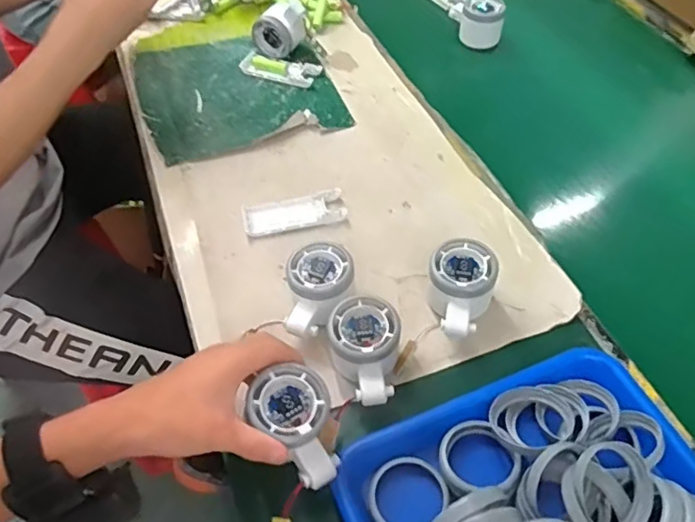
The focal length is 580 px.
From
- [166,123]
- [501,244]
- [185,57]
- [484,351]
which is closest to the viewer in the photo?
[484,351]

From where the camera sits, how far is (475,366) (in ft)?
1.60

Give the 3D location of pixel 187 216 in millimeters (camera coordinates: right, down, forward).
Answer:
(-165, -45, 599)

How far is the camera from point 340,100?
27.95 inches

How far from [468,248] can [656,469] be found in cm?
21.4

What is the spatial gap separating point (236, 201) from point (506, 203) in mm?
280

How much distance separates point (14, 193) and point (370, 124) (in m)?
0.45

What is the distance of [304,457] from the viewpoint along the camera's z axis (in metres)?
0.40

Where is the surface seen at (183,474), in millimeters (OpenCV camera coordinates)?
(-301, 391, 1066)

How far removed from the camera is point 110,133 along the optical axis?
823mm

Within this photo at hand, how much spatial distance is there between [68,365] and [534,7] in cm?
95.8

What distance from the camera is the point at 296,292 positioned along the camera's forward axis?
0.48 meters

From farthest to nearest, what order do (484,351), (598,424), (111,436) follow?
(484,351), (598,424), (111,436)

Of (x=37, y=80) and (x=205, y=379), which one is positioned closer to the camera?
(x=205, y=379)

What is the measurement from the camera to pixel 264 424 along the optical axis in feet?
1.27

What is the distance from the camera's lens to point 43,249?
0.72m

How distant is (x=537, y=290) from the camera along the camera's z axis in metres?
0.53

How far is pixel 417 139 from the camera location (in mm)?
657

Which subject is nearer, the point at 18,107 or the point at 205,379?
the point at 205,379

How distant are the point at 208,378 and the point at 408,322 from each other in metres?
0.21

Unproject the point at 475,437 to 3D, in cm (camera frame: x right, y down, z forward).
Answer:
(9.8, 13.5, 44.6)

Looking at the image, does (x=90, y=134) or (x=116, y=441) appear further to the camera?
(x=90, y=134)

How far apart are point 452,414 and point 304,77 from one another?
1.548 ft
